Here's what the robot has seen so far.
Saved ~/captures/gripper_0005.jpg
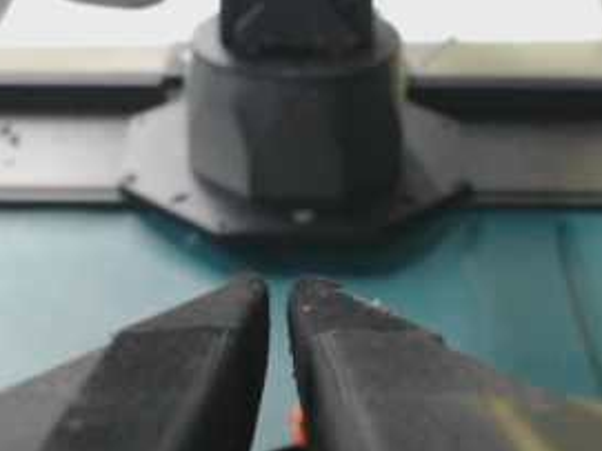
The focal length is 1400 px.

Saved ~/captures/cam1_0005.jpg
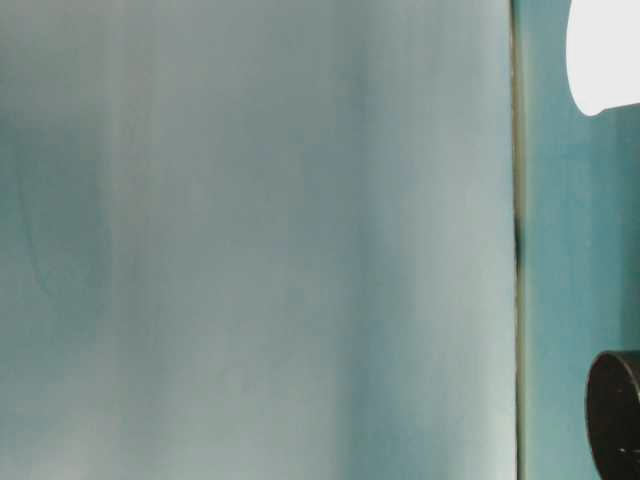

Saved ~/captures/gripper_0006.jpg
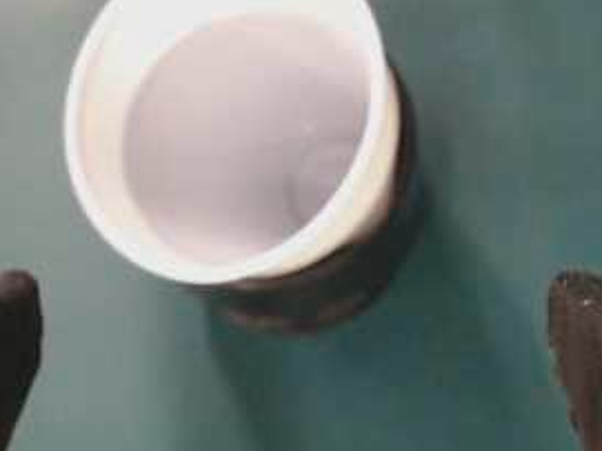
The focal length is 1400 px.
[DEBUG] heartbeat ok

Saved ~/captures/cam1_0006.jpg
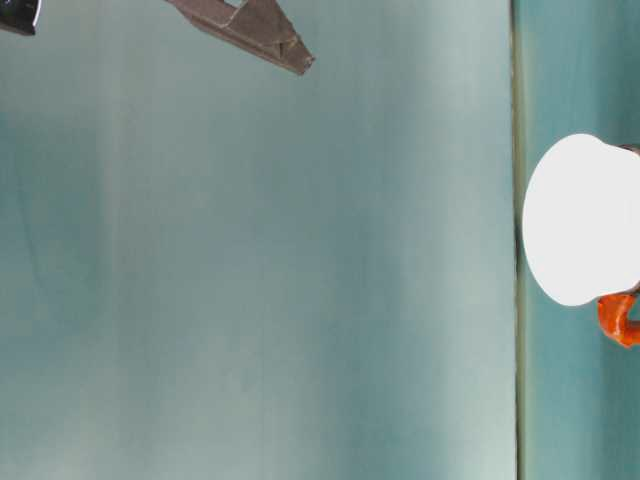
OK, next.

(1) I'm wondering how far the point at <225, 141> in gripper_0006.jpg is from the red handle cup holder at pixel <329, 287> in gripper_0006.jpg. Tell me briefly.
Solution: Close to 2 inches.
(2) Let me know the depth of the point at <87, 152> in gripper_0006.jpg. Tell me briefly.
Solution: 13 inches or so.
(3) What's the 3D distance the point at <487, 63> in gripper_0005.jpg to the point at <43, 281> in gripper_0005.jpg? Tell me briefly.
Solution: Roughly 20 inches in a straight line.
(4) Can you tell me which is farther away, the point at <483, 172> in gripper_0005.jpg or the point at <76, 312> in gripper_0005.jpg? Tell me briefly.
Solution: The point at <483, 172> in gripper_0005.jpg is the more distant one.
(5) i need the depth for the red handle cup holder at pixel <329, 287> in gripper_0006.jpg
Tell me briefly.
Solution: Maybe 14 inches.
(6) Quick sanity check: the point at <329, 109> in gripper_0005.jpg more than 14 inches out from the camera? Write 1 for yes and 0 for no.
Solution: 1
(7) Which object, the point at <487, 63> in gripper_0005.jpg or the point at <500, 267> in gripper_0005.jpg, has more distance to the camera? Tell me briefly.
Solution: The point at <487, 63> in gripper_0005.jpg.
